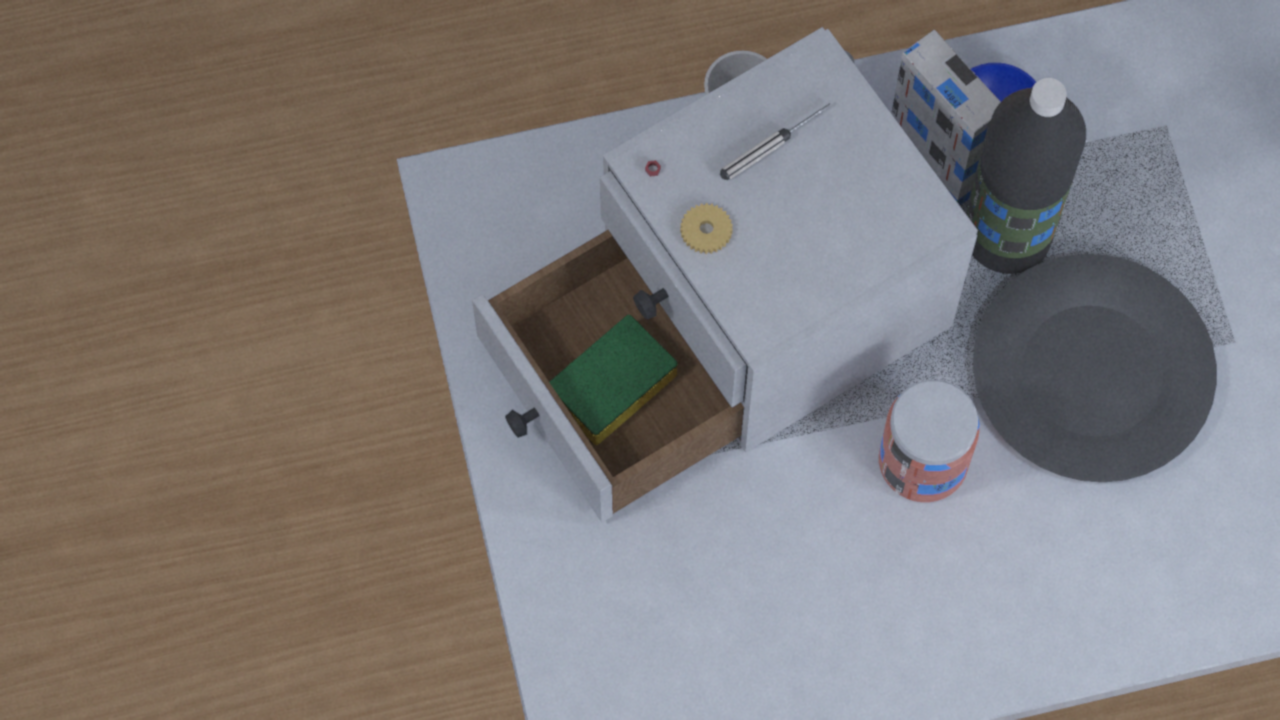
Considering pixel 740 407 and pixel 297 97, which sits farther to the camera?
pixel 297 97

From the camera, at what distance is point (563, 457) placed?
2.74m

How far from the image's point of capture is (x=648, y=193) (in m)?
2.63

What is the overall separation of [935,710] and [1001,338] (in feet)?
1.22

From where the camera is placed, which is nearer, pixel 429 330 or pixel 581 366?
pixel 581 366

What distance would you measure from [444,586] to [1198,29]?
3.826ft

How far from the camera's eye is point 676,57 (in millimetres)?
3783

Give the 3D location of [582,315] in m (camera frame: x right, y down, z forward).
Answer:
(-0.055, -0.043, 2.816)

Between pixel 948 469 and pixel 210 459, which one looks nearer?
pixel 948 469

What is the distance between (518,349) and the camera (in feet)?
8.87

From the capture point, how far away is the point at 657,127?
2653 millimetres

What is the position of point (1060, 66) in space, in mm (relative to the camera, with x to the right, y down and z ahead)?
(421, -294, 2923)

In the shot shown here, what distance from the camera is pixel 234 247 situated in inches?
145.26

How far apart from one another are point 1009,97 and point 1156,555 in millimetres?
458

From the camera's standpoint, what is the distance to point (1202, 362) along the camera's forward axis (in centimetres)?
279.7

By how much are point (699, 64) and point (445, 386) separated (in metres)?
0.55

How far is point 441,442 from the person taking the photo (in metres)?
3.60
